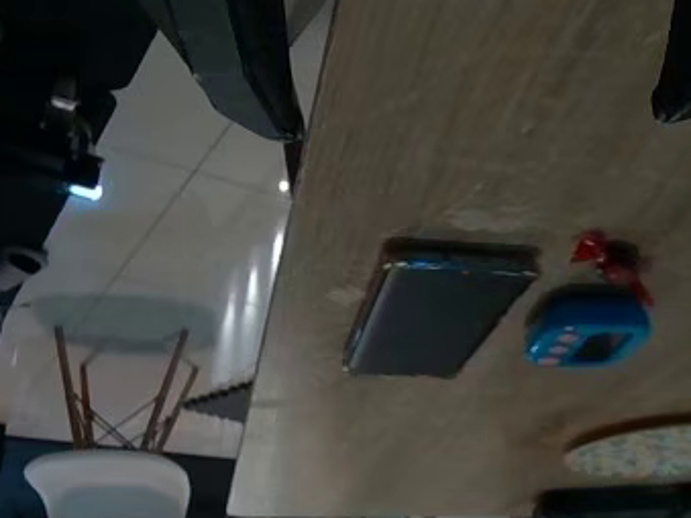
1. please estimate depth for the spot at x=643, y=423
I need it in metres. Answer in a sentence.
The estimated depth of the spot at x=643, y=423 from the camera is 0.681 metres.
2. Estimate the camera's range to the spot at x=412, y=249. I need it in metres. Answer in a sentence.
The estimated depth of the spot at x=412, y=249 from the camera is 0.376 metres.
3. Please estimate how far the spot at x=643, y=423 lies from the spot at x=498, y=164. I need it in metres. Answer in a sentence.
The distance of the spot at x=643, y=423 from the spot at x=498, y=164 is about 0.456 metres.
